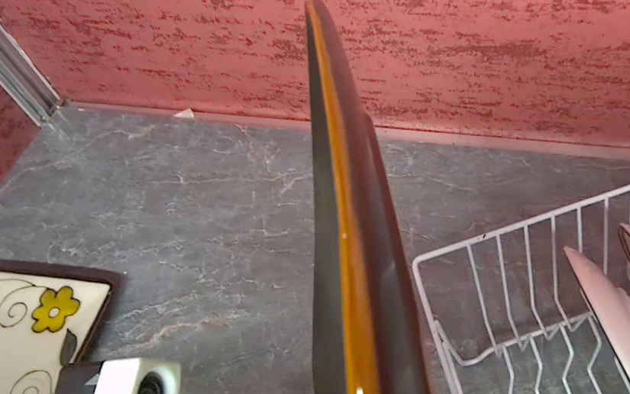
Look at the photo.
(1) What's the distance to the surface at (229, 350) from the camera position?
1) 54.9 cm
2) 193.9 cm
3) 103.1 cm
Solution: 1)
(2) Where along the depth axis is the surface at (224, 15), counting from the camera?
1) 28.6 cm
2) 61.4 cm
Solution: 2)
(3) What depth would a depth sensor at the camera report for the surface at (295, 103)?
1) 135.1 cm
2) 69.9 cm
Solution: 2)
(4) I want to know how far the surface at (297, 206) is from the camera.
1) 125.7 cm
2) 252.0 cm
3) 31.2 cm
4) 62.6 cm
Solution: 4)
